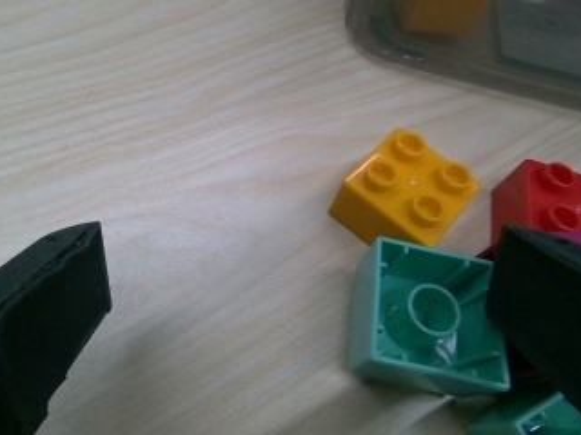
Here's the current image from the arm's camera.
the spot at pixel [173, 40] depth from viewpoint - 0.17 m
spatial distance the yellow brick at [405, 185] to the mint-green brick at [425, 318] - 0.04 m
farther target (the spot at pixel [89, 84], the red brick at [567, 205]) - the spot at pixel [89, 84]
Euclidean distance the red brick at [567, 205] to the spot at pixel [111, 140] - 0.15 m
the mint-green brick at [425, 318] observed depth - 0.11 m
